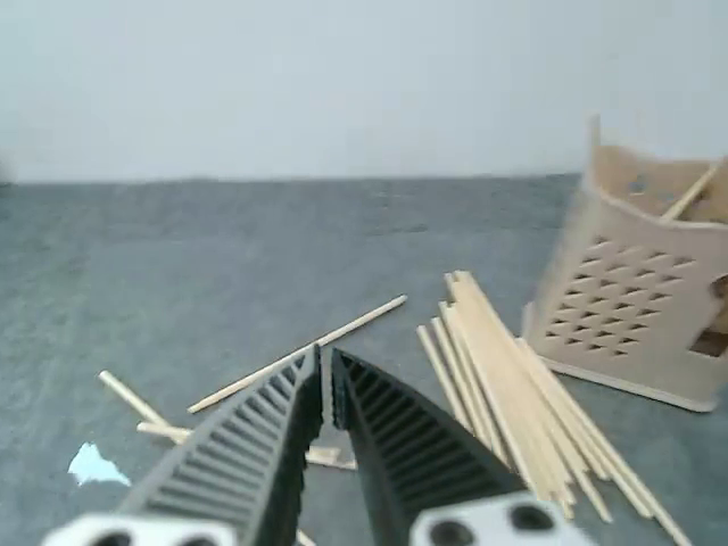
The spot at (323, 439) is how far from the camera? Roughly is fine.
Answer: Estimated at 34 cm.
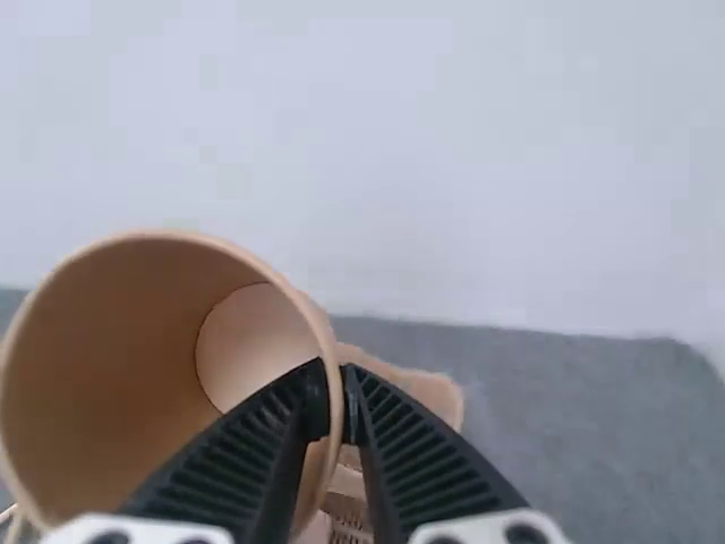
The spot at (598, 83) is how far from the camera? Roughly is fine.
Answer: Estimated at 45 cm.
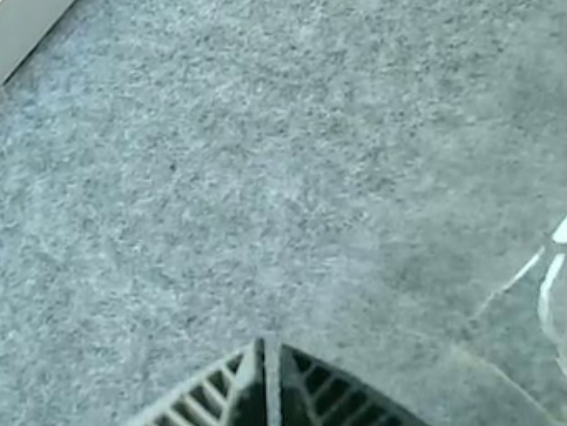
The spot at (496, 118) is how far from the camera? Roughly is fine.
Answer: Estimated at 20 cm.
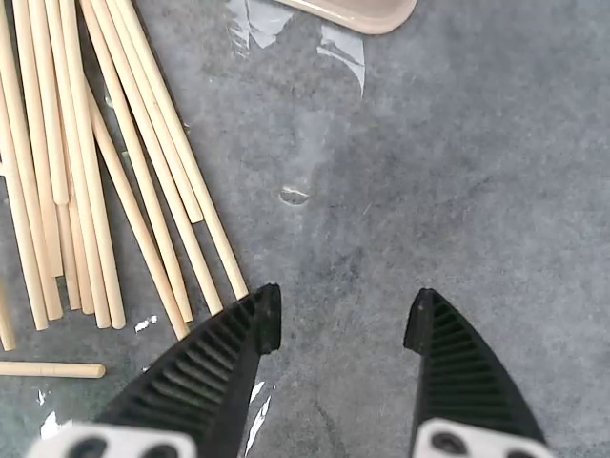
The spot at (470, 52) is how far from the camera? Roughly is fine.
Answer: Estimated at 19 cm.
